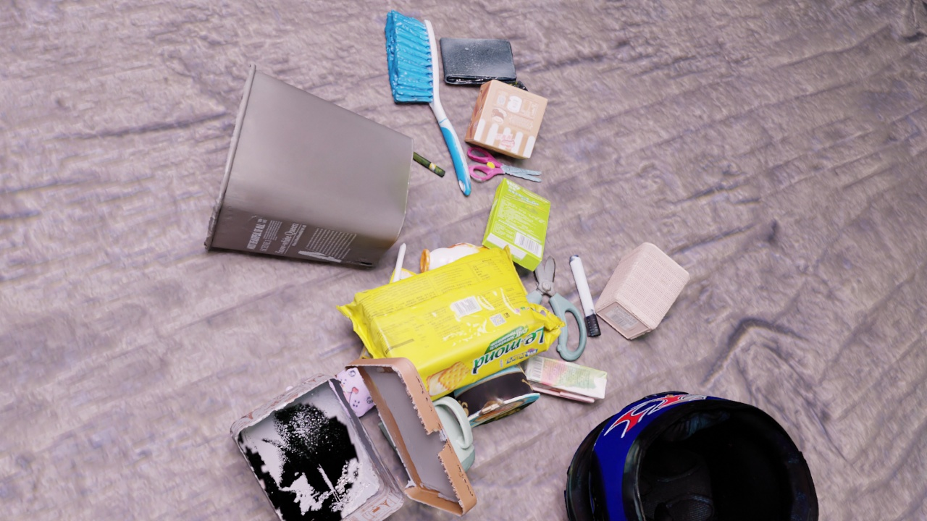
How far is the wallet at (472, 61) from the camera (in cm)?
109.3
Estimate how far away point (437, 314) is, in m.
0.786
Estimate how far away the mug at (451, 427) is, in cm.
81.5
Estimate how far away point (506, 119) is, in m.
0.988
